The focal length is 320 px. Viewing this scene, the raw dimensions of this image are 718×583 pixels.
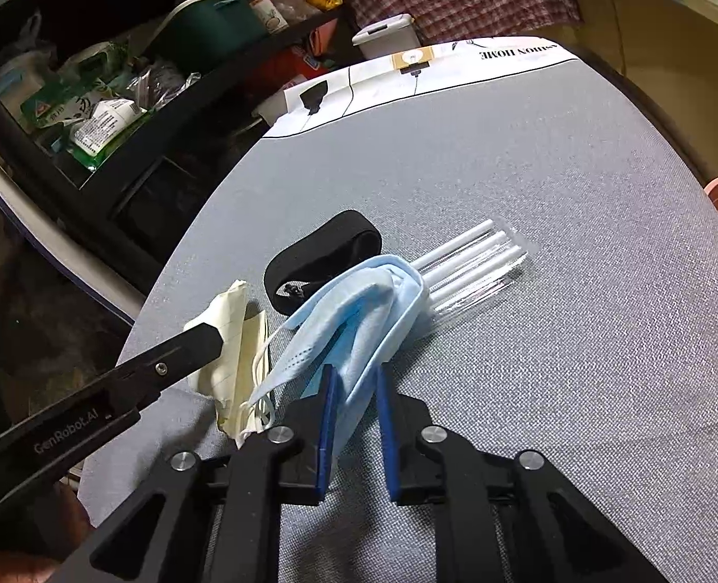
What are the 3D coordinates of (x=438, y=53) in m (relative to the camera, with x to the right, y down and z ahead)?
(0.107, -0.319, 0.331)

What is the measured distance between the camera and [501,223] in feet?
0.514

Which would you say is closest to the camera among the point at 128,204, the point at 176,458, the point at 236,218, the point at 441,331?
the point at 176,458

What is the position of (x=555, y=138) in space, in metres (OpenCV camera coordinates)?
(0.134, -0.105, 0.170)

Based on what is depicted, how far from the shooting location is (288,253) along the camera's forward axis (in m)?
0.165

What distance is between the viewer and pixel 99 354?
30.6 centimetres

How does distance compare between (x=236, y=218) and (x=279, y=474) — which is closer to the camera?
(x=279, y=474)

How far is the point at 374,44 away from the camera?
0.770 metres

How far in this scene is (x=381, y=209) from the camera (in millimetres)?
210

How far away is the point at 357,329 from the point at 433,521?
7.9cm

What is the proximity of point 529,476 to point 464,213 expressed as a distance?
0.483ft

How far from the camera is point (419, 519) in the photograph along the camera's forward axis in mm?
94

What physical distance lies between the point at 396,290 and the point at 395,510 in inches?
3.43

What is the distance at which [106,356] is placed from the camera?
1.027 ft

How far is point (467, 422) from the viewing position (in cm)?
11.0

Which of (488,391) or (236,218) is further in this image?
(236,218)

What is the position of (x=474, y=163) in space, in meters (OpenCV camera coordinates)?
(0.078, -0.087, 0.195)

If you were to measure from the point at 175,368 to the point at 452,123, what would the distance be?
26.8 cm

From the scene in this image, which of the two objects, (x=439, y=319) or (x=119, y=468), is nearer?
(x=439, y=319)

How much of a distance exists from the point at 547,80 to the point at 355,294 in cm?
28.7

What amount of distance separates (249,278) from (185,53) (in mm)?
531

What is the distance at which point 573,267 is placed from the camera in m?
0.122

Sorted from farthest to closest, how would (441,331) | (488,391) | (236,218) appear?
(236,218)
(441,331)
(488,391)
